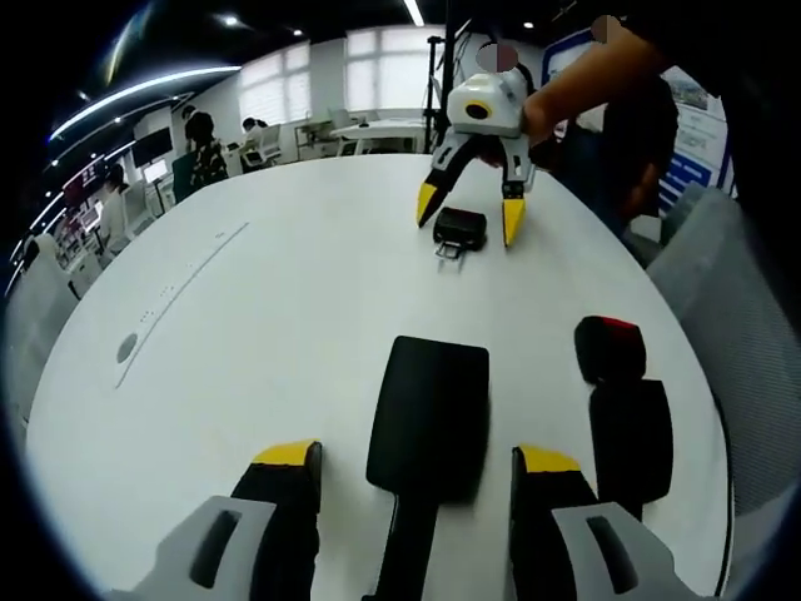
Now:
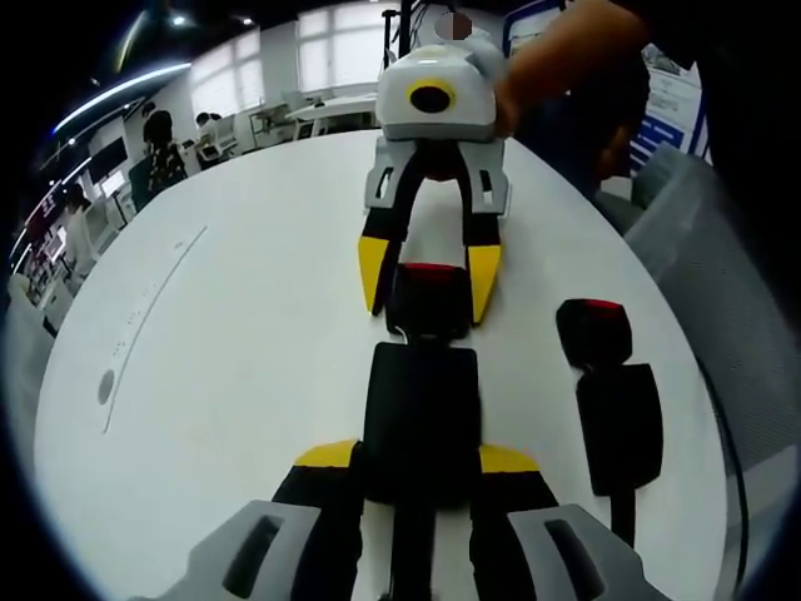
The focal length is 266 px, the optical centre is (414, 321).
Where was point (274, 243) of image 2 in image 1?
[313, 244]
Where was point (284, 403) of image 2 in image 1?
[304, 384]
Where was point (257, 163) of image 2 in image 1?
[301, 172]
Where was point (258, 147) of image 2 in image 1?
[301, 159]
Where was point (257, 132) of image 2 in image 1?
[301, 145]
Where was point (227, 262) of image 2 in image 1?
[266, 255]
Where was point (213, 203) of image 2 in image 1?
[256, 203]
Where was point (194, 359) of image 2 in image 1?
[222, 336]
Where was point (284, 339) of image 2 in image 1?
[313, 328]
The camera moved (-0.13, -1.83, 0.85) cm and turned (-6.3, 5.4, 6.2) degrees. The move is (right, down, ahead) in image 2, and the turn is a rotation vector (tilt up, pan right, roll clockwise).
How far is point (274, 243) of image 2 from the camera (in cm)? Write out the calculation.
Match in image 1: (313, 244)
Lens distortion: too large to triangulate
Depth by eye ≈ 23.2 cm
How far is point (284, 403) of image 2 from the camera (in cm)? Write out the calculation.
Match in image 1: (304, 384)
Lens distortion: too large to triangulate
Depth by eye ≈ 13.7 cm
